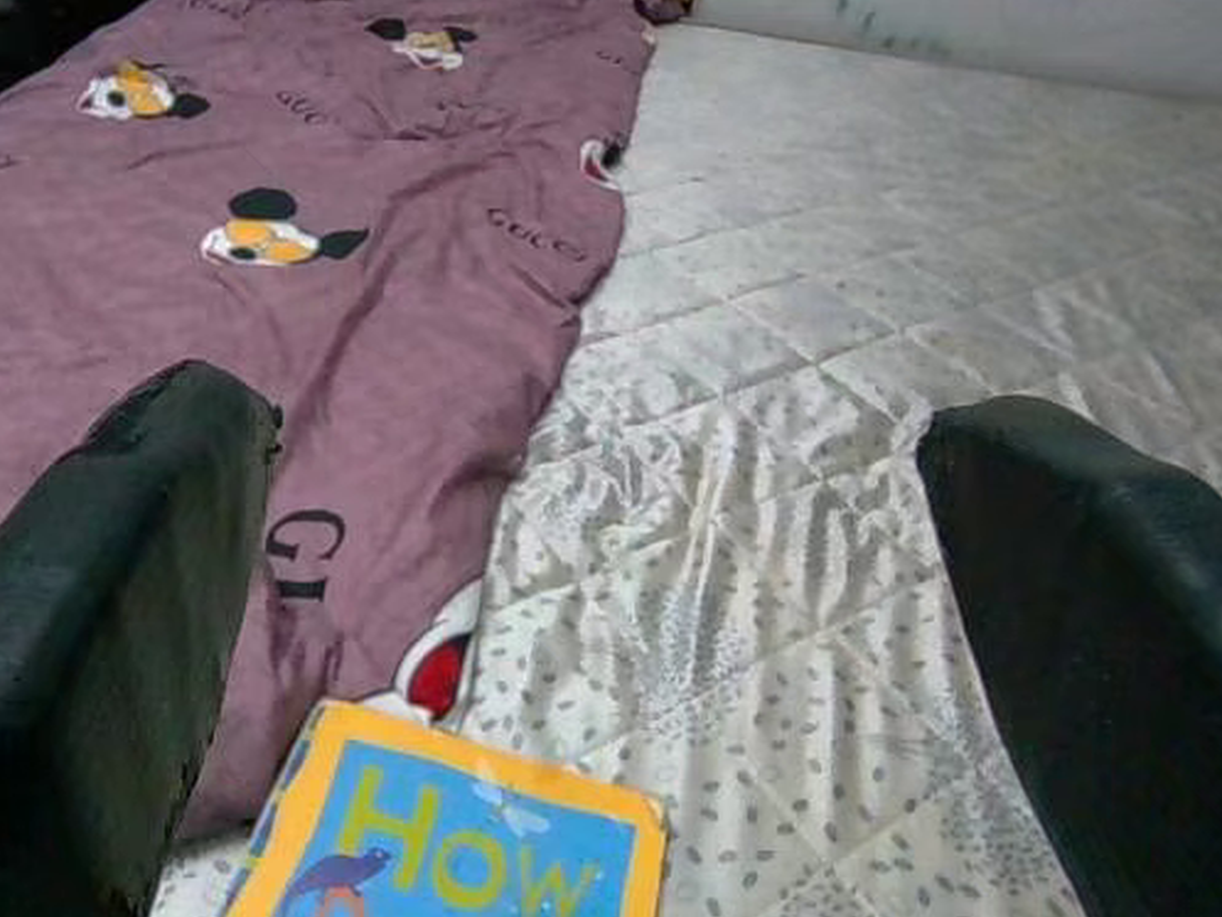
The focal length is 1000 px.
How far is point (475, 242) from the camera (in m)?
0.801
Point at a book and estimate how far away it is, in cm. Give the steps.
Pixel: (448, 878)
Edge pixels: (254, 839), (665, 839)
Apparent size = 665 - 254 = 411 px
Actual size ~ 17.1 cm
Depth = focal length * actual size / apparent size = 1000 * 17.1 / 411 = 41.6 cm
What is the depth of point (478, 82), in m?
1.068
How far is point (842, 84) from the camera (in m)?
1.215
